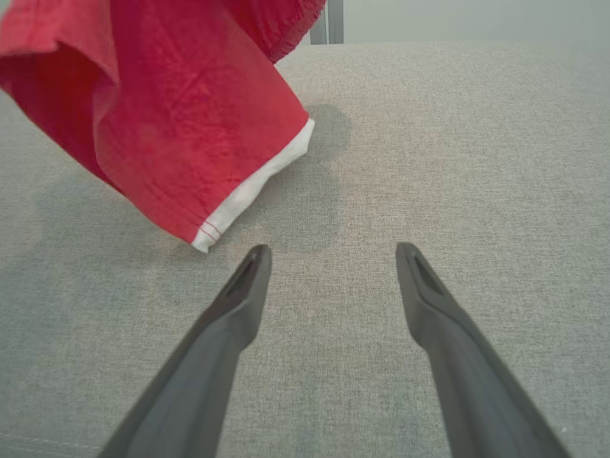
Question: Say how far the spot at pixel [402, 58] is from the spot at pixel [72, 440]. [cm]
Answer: 44.7

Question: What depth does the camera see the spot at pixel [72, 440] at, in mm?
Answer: 174

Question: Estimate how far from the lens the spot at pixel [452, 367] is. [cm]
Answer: 6.6

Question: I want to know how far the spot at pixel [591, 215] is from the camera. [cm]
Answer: 19.9

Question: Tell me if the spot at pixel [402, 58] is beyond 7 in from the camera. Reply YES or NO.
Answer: YES

